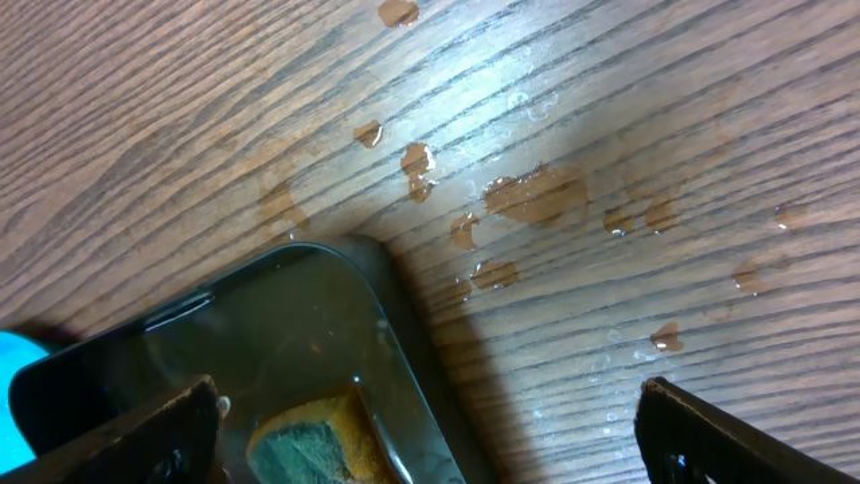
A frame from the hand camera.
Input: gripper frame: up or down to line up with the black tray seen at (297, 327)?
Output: Down
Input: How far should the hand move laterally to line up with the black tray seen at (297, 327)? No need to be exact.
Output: 6 centimeters left
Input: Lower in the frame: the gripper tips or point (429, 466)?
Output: Point (429, 466)
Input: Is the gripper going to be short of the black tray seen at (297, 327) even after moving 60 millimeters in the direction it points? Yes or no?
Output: Yes
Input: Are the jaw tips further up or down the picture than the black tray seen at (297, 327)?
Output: Down
